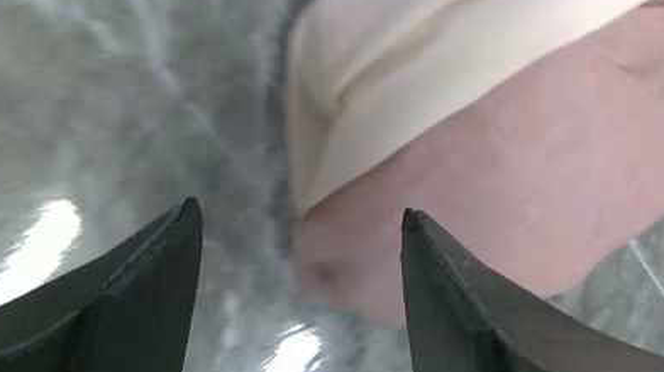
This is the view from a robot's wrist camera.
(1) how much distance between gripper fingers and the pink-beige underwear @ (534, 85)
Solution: 11.3 cm
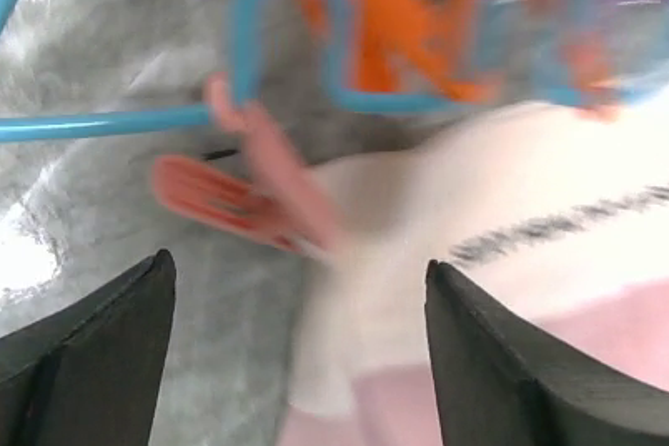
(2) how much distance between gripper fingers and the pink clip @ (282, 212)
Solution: 3.1 cm
